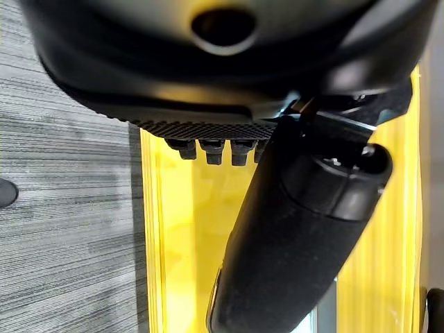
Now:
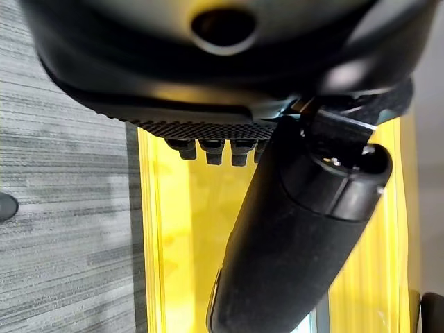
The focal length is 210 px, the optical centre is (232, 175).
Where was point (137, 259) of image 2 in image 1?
[138, 248]
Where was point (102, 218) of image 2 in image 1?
[103, 207]
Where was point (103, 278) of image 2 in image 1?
[105, 266]
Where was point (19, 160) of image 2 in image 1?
[19, 146]
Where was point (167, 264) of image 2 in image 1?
[169, 254]
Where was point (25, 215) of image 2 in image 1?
[25, 201]
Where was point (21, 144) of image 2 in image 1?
[21, 129]
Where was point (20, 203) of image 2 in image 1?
[20, 189]
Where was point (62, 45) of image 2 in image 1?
on the gripper
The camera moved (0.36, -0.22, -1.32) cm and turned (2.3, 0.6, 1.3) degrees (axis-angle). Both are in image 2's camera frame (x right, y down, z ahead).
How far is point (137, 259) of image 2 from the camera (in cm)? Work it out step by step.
In image 1: (138, 248)
Lens distortion: small
Without the rotation = (138, 248) rotated by (-2.3, -0.6, -1.3) degrees = (136, 260)
Disparity in x = 136 - 137 = -1 px, too small to triangulate
Estimated depth ≈ 60.2 cm
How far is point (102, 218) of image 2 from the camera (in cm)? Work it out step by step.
In image 1: (103, 207)
Lens distortion: small
Without the rotation = (103, 207) rotated by (-2.3, -0.6, -1.3) degrees = (100, 219)
Disparity in x = 100 - 102 = -2 px, too small to triangulate
Estimated depth ≈ 54.3 cm
